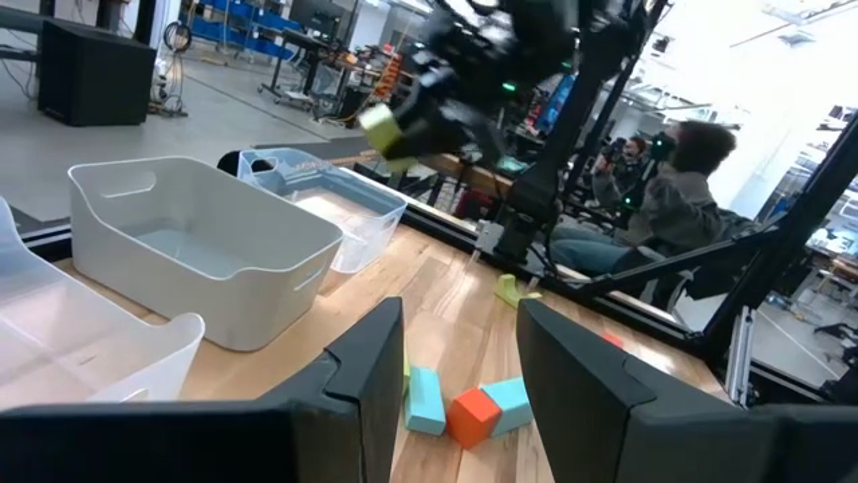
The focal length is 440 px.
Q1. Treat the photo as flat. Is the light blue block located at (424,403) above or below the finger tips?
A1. below

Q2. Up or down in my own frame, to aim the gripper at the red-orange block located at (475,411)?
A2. down

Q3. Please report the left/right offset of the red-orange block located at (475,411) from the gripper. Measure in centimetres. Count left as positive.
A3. -2.3

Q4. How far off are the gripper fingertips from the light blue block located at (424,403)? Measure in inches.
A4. 10.2

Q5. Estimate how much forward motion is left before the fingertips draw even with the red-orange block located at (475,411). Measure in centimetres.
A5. 17.7

